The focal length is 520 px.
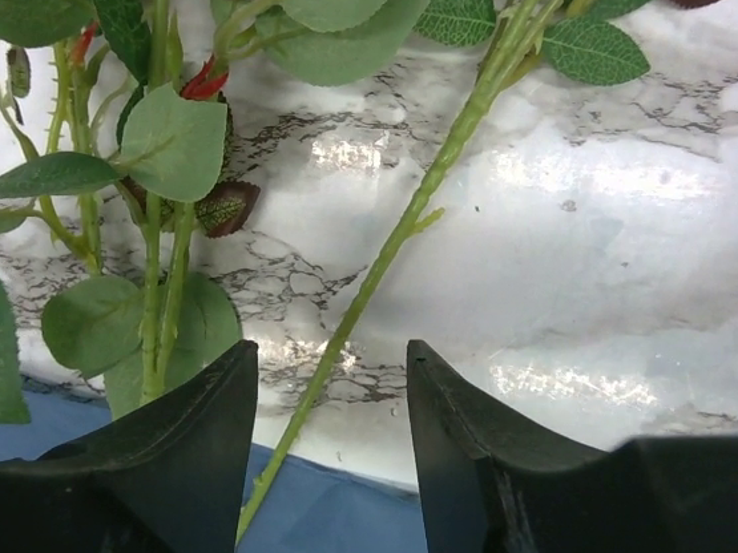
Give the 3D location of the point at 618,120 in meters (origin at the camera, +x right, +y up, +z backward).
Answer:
(0.080, 0.050, -0.169)

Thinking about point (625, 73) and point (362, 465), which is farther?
point (362, 465)

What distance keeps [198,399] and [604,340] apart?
0.477 ft

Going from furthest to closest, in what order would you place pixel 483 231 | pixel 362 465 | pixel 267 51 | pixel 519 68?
pixel 362 465 > pixel 483 231 > pixel 519 68 > pixel 267 51

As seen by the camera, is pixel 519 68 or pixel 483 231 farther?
pixel 483 231

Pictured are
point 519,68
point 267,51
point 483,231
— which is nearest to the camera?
point 267,51

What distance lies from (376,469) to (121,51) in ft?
0.547

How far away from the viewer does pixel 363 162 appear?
7.03 inches

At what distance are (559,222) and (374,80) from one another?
7.8cm

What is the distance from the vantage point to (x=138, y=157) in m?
0.138

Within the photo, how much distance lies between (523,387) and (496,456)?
13.3 cm

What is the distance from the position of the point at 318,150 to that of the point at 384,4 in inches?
2.32

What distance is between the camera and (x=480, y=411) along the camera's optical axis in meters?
0.092

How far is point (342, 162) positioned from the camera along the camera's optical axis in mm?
179

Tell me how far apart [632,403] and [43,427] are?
0.770ft

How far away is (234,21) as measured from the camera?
0.126 m

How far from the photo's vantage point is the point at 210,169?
128mm

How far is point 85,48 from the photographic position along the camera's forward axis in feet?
0.500

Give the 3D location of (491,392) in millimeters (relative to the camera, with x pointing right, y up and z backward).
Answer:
(45, -43, -194)

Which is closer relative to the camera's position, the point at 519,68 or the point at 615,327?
the point at 519,68

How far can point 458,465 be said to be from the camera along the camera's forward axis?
0.075 m

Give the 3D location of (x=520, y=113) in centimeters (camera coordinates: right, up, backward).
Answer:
(4.9, 5.3, -17.1)

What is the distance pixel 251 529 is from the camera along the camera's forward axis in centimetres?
21.7
